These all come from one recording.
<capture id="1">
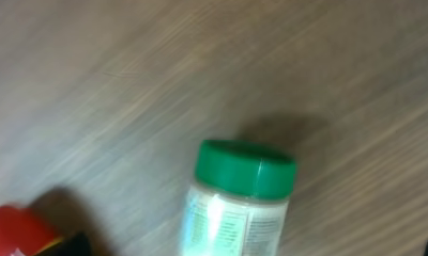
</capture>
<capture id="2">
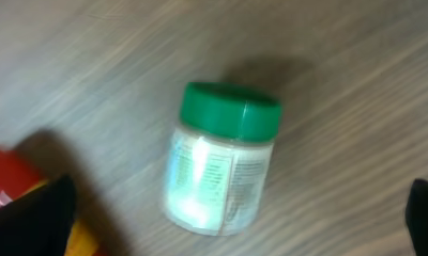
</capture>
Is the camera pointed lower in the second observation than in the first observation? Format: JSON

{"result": "yes"}

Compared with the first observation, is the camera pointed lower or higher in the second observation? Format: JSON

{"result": "lower"}

